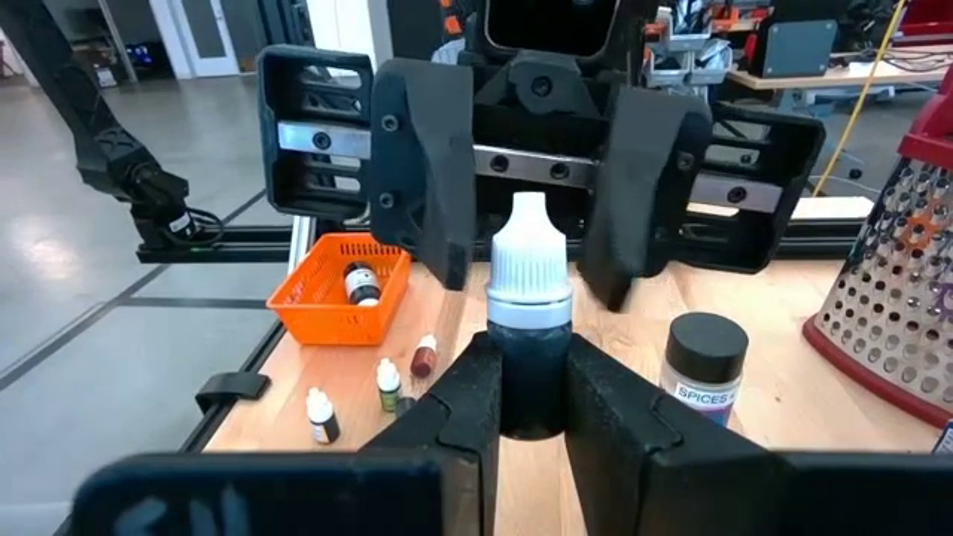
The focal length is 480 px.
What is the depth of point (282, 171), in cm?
17.5
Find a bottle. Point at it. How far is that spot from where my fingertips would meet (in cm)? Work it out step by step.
Where the fingertips would meet: pixel (526, 352), depth ≈ 10.9 cm
Bottle: pixel (527, 289), depth ≈ 9.5 cm
Forward = object depth - fingertip depth = 9.5 - 10.9 = -1.4 cm
Right of the fingertips ≈ -0.1 cm
Down from the fingertips ≈ -1.5 cm
Total distance = √(forward² + right² + down²) = √((-1.4)² + (-0.1)² + (-1.5)²) = 2.1 cm
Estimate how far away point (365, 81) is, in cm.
16.4
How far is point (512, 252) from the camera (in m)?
0.096
